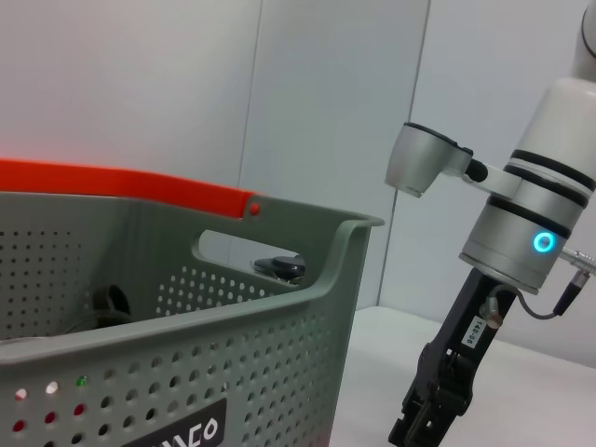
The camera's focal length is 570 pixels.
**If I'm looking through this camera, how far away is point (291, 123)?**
Approximately 67.4 cm

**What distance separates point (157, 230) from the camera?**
Approximately 48.6 cm

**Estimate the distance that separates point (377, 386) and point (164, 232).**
Approximately 28.7 cm

